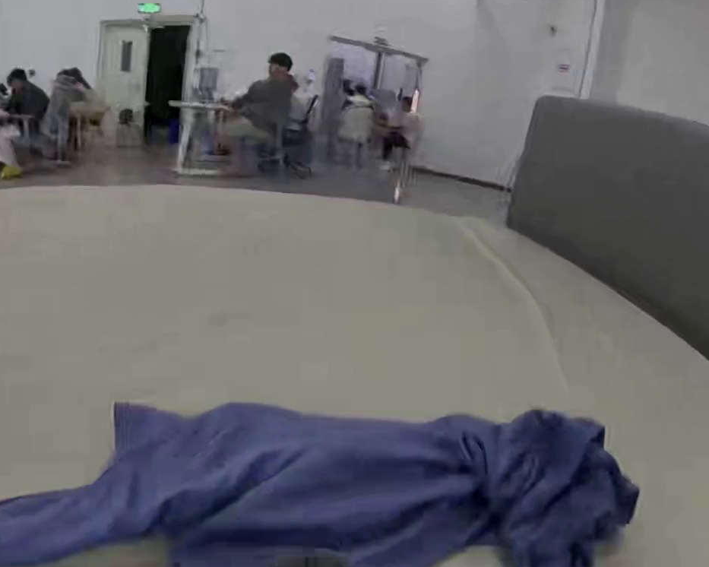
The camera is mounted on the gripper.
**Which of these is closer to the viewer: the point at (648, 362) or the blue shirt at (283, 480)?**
the blue shirt at (283, 480)

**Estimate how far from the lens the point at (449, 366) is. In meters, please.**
0.516 m

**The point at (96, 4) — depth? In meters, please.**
4.993 m

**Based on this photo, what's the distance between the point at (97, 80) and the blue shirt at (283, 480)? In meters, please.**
7.306 m

